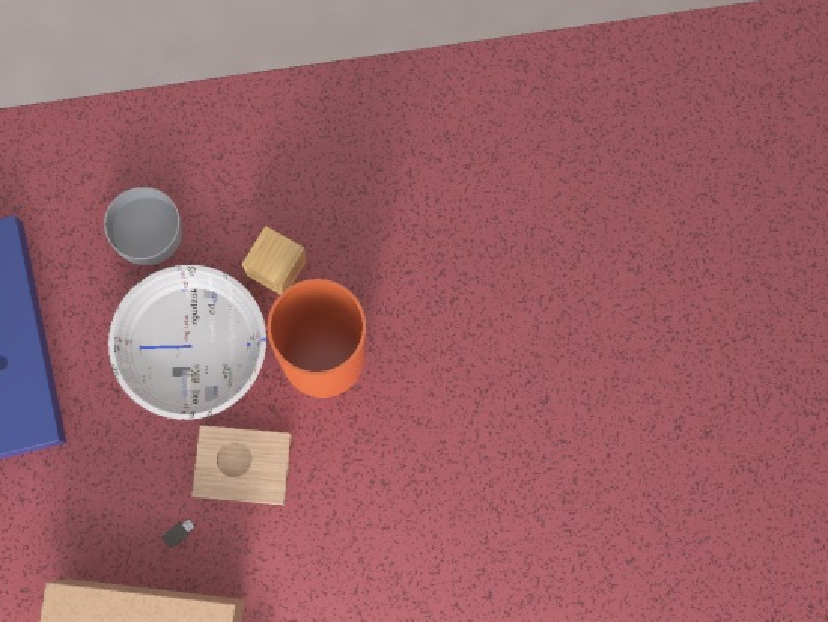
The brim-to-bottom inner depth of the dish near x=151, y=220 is 2 cm.
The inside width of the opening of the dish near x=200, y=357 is 12 cm.
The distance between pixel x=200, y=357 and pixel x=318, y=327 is 10 cm.
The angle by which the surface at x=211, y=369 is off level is 0°.
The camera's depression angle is 76°.
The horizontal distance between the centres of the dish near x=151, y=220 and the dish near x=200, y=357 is 11 cm.
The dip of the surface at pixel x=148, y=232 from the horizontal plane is 0°.
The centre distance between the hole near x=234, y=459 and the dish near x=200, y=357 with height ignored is 10 cm.
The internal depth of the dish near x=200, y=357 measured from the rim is 2 cm.
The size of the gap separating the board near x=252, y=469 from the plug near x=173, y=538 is 2 cm.
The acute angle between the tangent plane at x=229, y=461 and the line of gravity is 89°.
